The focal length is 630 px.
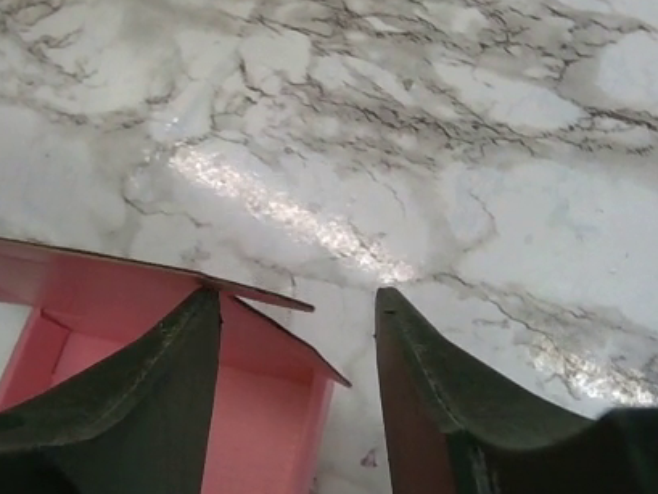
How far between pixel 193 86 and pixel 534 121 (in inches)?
7.14

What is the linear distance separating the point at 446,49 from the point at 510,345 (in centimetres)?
15.2

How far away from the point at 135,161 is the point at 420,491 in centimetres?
29.2

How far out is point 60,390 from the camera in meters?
0.089

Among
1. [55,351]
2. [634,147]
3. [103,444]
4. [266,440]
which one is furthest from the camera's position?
[634,147]

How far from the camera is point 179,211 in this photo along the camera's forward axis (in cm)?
33.0

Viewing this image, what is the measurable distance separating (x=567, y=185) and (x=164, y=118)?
0.212 m

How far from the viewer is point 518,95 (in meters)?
0.309

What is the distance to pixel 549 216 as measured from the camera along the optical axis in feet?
0.965

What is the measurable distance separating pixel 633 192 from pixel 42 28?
1.124 ft

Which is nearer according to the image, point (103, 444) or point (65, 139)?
point (103, 444)

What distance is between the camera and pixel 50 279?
0.194 metres

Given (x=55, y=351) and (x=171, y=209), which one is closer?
(x=55, y=351)

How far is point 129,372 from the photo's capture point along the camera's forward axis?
0.310ft

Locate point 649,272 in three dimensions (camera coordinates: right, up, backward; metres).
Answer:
(0.142, -0.011, -0.281)

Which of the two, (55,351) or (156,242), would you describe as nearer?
(55,351)

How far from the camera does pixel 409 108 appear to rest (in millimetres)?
318

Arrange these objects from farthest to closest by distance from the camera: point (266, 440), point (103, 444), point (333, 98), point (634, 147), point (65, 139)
point (65, 139) → point (333, 98) → point (634, 147) → point (266, 440) → point (103, 444)

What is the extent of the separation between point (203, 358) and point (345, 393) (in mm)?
173

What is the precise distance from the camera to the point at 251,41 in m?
0.345

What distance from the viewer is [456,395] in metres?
0.084

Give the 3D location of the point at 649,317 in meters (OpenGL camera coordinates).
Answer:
(0.139, -0.031, -0.277)

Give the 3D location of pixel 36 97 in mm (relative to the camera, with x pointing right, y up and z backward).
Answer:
(-172, 88, -363)
